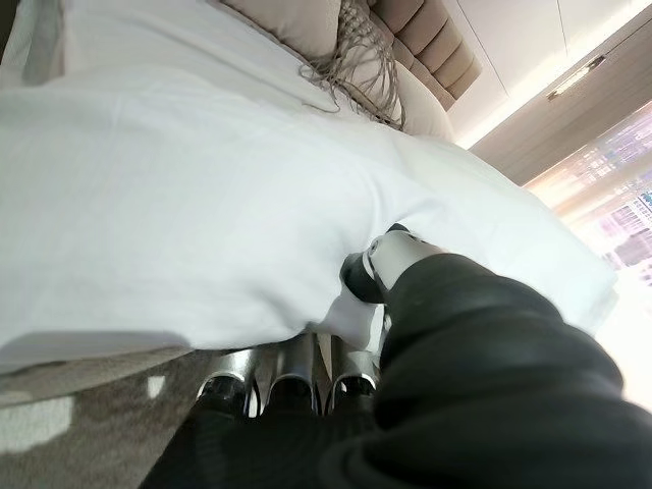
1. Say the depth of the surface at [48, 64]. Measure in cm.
Estimated at 30.4 cm.
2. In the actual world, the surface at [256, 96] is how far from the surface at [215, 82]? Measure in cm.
About 8.5 cm apart.
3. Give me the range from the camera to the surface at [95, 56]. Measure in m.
0.332 m.
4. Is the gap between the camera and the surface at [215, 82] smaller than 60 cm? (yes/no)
Yes.
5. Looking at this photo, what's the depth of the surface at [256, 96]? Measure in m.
0.531 m from the camera.
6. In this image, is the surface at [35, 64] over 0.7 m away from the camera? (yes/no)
No.
